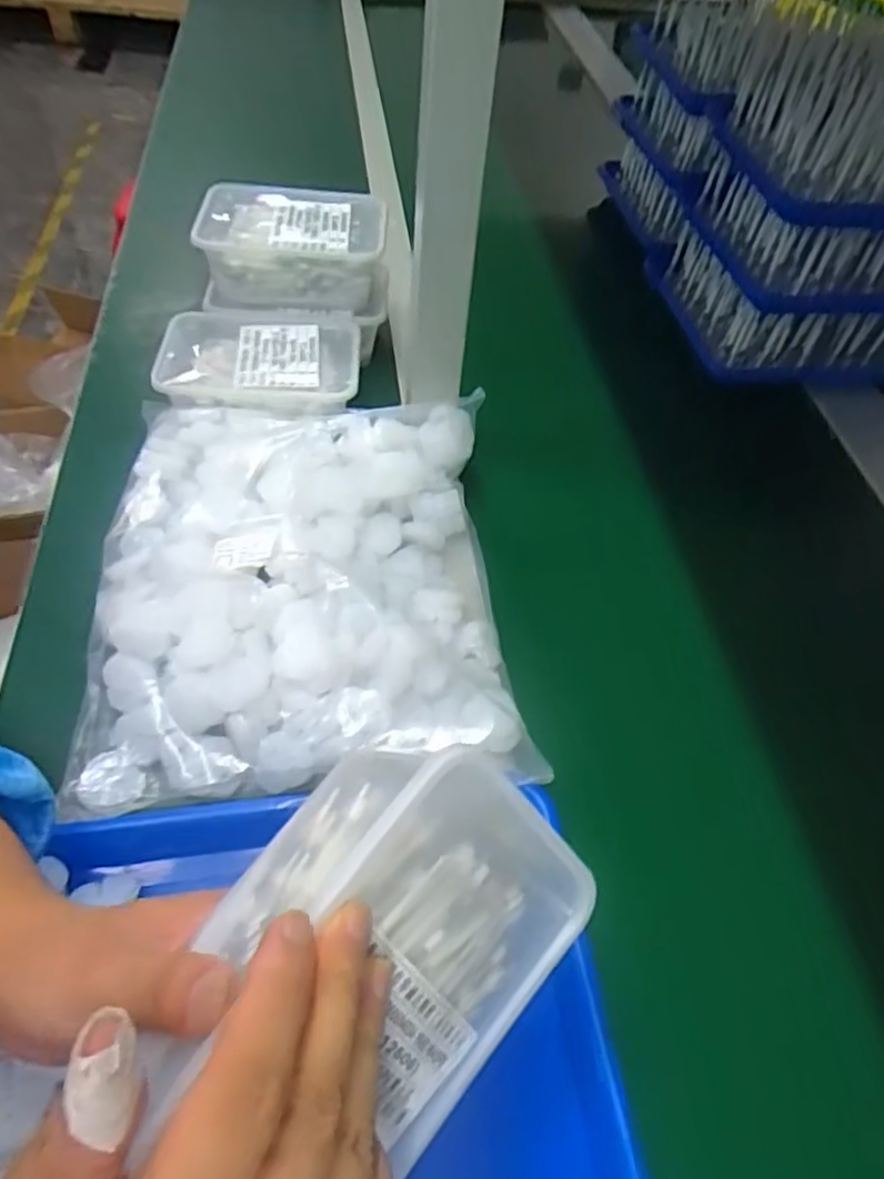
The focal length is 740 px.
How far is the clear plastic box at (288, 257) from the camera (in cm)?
69.1
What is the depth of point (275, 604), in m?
0.499
